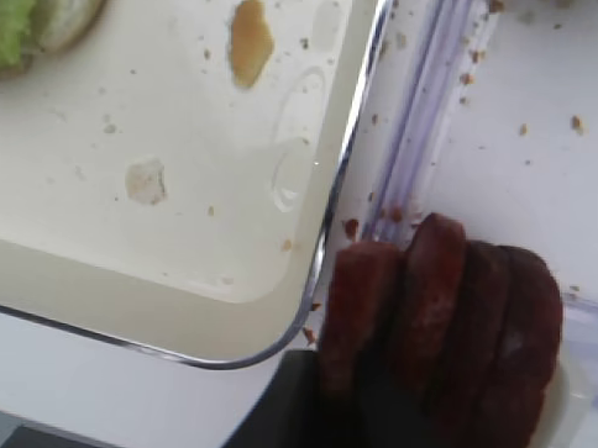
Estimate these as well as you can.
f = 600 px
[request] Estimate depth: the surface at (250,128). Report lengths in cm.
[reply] Depth: 17.9 centimeters.
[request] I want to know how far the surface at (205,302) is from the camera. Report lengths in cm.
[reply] The depth is 19.6 centimeters.
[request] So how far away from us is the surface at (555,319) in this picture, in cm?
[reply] The camera is 11.6 centimeters from the surface at (555,319).
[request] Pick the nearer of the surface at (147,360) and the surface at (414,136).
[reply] Going with the surface at (414,136).
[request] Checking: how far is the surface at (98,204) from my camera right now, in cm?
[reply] Approximately 19.4 centimeters.
